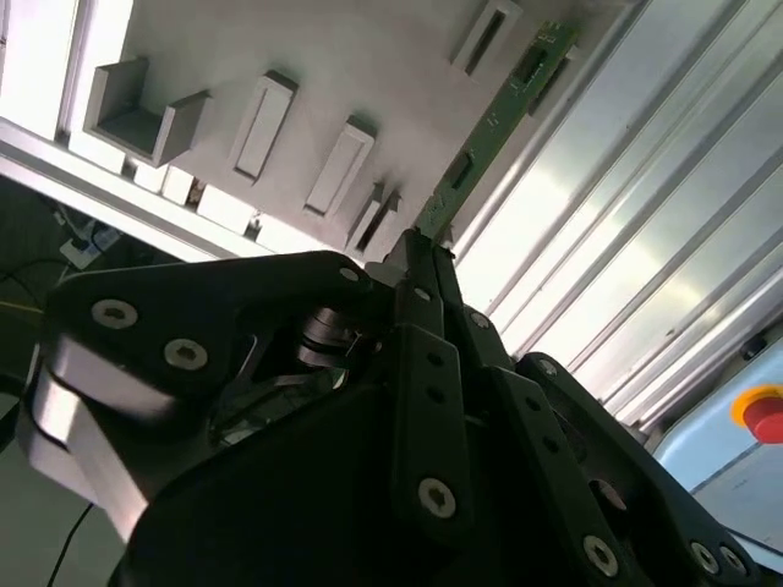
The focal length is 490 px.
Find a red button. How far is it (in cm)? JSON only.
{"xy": [762, 416], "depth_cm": 29.5}
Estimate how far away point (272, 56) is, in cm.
24.4
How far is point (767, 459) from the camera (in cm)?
33.9
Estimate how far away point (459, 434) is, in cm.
7.9
